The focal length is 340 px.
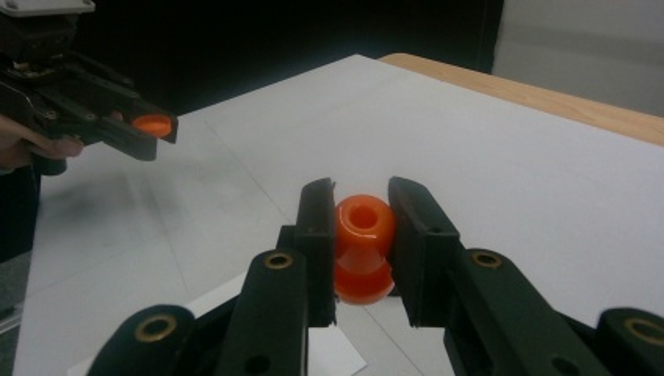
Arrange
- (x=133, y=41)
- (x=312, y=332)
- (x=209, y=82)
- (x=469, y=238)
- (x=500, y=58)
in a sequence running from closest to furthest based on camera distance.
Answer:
(x=312, y=332) → (x=469, y=238) → (x=133, y=41) → (x=209, y=82) → (x=500, y=58)

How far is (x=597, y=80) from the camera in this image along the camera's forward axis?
1367 mm

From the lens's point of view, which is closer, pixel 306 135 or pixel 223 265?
pixel 223 265

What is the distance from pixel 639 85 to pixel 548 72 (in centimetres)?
32.1

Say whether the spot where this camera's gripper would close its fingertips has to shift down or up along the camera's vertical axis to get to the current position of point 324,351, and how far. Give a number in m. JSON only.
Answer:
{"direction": "down", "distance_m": 0.088}

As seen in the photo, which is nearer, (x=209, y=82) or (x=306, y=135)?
(x=306, y=135)

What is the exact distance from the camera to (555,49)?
1.440 meters

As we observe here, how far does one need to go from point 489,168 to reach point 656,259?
12.9 centimetres

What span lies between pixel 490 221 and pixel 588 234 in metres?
0.062

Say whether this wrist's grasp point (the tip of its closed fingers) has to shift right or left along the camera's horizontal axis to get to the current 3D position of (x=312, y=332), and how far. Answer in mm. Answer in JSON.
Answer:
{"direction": "left", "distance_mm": 20}

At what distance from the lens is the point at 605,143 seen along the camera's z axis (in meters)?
0.312

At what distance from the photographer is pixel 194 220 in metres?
0.305

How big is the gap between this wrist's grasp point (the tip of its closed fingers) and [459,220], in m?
0.175

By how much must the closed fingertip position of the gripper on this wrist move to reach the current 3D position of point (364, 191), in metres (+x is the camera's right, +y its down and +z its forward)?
(0.020, -0.003, 0.192)

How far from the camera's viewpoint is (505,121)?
1.202 feet

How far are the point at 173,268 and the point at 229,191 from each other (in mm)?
94

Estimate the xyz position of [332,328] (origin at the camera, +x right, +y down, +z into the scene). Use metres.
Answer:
(0.001, 0.085, 0.206)

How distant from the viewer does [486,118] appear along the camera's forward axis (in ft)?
1.239

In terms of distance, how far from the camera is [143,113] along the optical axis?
268mm

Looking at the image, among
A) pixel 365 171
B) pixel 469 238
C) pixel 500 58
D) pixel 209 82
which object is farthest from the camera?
pixel 500 58

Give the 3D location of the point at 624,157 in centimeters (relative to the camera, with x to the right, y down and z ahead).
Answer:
(25.4, -2.6, 29.3)

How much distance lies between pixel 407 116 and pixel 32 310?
1.274 feet

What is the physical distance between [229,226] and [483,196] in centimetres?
21.4

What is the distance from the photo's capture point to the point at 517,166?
0.303m

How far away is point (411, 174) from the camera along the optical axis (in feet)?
1.034

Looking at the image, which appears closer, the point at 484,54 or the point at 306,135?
the point at 306,135

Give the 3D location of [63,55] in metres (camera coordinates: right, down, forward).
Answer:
(-0.206, -0.101, 0.259)
